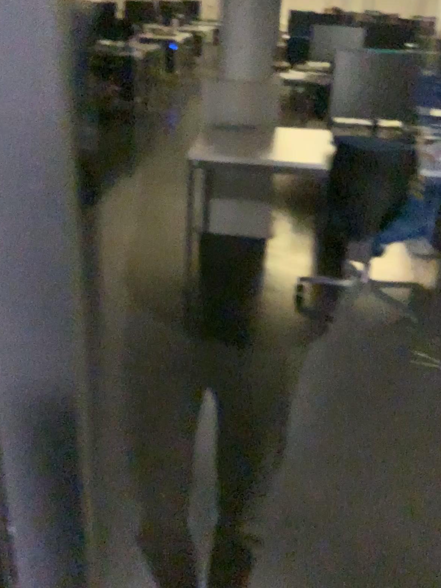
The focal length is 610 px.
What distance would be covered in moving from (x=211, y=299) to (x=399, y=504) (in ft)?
4.11

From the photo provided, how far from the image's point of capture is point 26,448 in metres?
0.43

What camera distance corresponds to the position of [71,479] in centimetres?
47

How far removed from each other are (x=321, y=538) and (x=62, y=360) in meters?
1.57

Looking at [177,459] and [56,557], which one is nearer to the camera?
[56,557]

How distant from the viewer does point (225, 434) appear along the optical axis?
1929 mm

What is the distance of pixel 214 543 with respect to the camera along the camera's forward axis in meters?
1.70

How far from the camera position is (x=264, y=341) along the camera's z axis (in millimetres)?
1011

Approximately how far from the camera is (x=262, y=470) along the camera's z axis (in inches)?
45.5

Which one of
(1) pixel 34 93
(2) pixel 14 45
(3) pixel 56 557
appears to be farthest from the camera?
(3) pixel 56 557

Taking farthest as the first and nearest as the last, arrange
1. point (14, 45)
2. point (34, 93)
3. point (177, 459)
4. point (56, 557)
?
point (177, 459) > point (56, 557) > point (34, 93) > point (14, 45)

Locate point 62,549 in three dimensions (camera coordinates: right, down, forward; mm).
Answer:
(-120, 194, 469)

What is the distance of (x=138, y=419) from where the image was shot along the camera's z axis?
7.21ft

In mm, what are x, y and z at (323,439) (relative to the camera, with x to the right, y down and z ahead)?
(372, 522, 2195)

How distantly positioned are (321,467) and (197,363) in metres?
1.15

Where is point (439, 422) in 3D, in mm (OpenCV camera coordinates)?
(828, 487, 2310)

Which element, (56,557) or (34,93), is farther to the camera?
(56,557)

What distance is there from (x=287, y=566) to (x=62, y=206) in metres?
1.56

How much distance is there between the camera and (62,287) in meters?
0.42

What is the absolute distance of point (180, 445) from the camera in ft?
4.65

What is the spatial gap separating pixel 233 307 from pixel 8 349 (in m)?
0.63

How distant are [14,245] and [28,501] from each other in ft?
0.64
